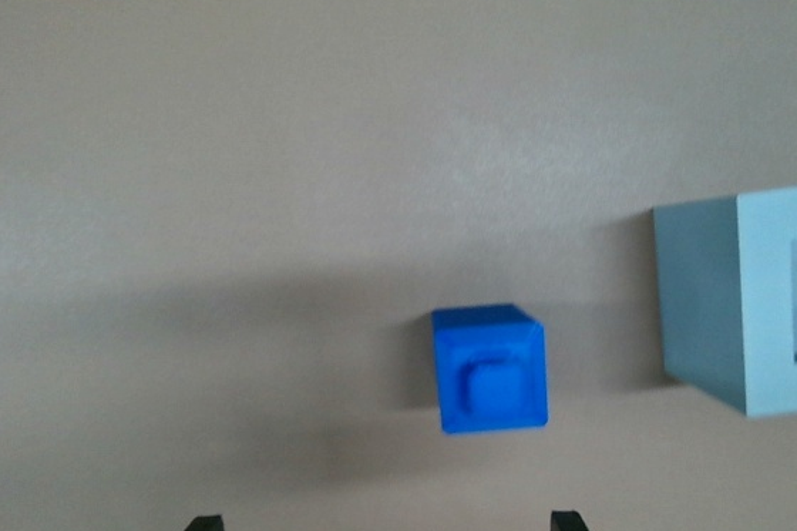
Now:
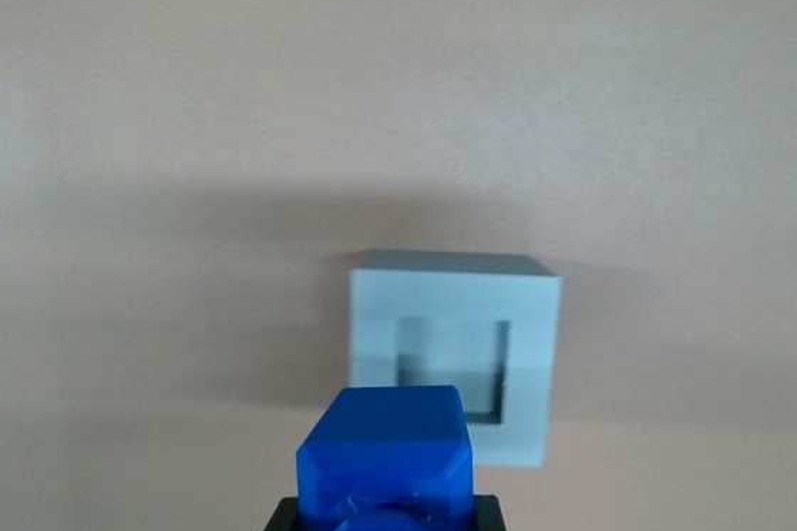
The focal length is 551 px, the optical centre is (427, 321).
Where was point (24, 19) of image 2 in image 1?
[273, 36]
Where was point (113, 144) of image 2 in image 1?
[370, 149]
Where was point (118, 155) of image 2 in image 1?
[377, 160]
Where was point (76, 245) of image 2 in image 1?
[335, 265]
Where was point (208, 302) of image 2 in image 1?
[484, 303]
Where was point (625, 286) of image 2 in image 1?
out of view
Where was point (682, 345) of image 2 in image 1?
out of view
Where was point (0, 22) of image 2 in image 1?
[249, 43]
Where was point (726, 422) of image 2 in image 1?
out of view
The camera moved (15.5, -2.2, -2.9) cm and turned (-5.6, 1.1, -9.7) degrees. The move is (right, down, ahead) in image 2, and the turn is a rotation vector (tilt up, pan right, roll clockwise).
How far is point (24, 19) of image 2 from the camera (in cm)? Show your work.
Same point in image 1: (273, 36)
Lens distortion: small
With the camera's turn undone = (273, 36) rotated by (5.6, -1.1, 9.7) degrees = (310, -62)
Parallax in x = 310 - 24 = 286 px
Pixels from centre = 310 - 427 = -117 px
Depth = (focal length * move right - pixels from centre * move ahead) / parallax = (551 * 15.5 - (-117) * (-2.9)) / 286 = (8540.5 - 339.3) / 286 = 8201.2 / 286 = 28.7 cm
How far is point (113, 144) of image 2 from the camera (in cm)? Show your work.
Same point in image 1: (370, 149)
Lens distortion: small
With the camera's turn undone = (370, 149) rotated by (5.6, -1.1, 9.7) degrees = (393, 79)
Parallax in x = 393 - 113 = 280 px
Pixels from centre = 393 - 427 = -34 px
Depth = (focal length * move right - pixels from centre * move ahead) / parallax = (551 * 15.5 - (-34) * (-2.9)) / 280 = (8540.5 - 98.6) / 280 = 8441.9 / 280 = 30.1 cm
